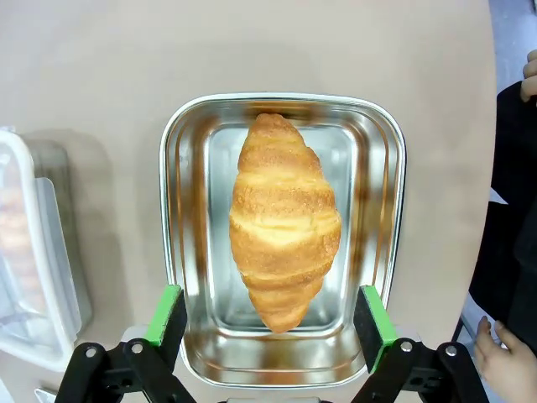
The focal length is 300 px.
[request] Along the viewing direction, how far away is the golden croissant at (284, 222)?
[reply] 0.160m
[request] Can you estimate how wide the golden croissant at (284, 222) actually is?
[reply] 0.064m
[request] Give me the range from the camera to the open steel airtight container at (181, 253).
[reply] 0.171m
